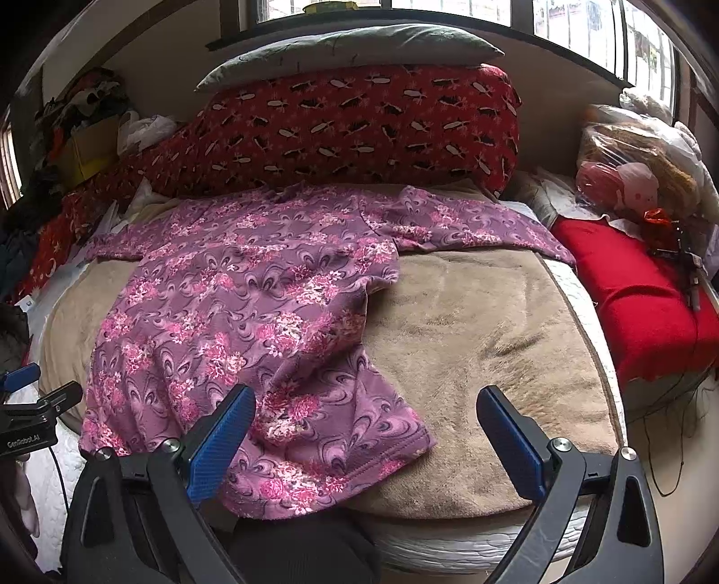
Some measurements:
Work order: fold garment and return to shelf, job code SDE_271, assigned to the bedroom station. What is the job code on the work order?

SDE_271

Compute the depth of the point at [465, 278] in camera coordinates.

13 in

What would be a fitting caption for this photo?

A floral garment is spread out on a bed in front of two gripper jaws.

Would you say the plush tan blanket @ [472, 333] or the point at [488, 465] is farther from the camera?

the plush tan blanket @ [472, 333]

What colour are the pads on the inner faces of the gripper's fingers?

The pads are blue.

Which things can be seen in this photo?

In view are a bed with a tan blanket, a purple floral garment, a pale pillow, red patterned fabric, plastic-wrapped items, windows and black gripper jaws with blue pads.

